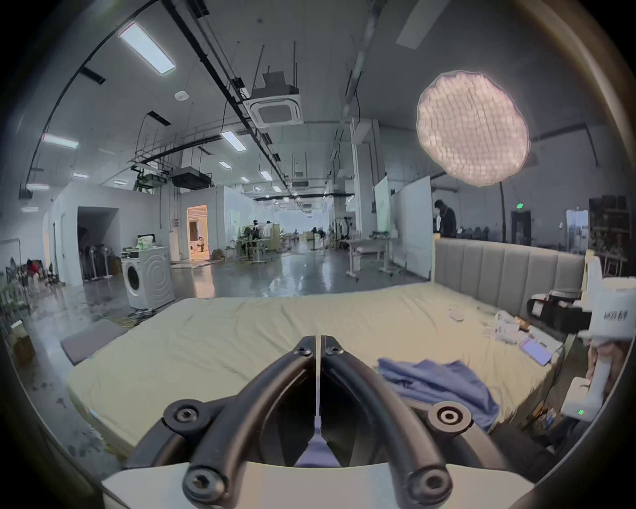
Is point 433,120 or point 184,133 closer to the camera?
point 433,120

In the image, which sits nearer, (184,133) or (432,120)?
(432,120)

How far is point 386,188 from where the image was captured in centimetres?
401.1

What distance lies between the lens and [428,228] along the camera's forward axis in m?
2.774

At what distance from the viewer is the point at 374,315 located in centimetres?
89.9

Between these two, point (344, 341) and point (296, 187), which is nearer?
point (344, 341)

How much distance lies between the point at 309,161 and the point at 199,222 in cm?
539.9

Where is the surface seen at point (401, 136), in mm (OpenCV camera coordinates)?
(3508, -5004, 6389)

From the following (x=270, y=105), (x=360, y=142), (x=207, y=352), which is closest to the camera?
(x=207, y=352)

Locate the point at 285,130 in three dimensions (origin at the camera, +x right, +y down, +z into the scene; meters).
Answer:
(-1.295, -4.889, 6.253)

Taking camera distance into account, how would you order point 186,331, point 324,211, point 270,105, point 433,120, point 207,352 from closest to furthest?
point 207,352, point 186,331, point 433,120, point 270,105, point 324,211

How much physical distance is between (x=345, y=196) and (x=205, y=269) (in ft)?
19.396

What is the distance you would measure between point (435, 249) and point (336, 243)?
6.289 metres

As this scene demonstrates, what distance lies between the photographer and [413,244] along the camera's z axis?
3376 millimetres

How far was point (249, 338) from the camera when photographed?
72.2cm

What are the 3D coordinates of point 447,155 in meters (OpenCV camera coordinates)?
(0.980, -0.760, 1.087)

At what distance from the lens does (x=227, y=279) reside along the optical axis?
12.923ft

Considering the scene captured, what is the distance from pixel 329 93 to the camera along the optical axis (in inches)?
168.16

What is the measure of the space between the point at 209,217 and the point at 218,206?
0.588m

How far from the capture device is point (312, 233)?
7450 millimetres

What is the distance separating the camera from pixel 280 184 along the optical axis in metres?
7.610

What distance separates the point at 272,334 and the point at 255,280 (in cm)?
325.5

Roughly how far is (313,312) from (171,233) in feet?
25.003
